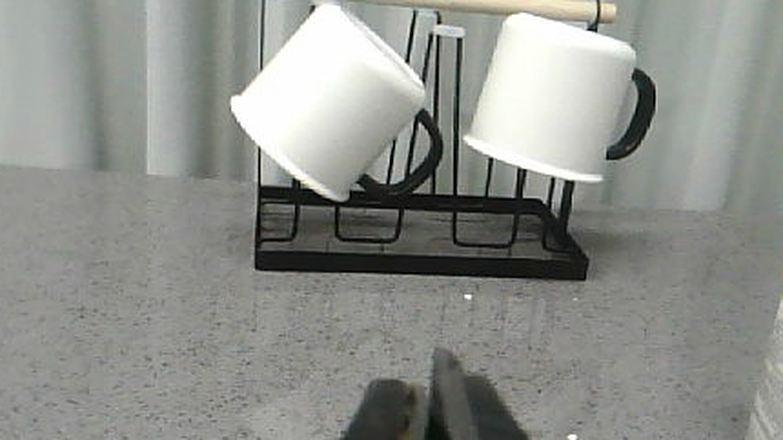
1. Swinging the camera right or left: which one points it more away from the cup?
left
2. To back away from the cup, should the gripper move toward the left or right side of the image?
left
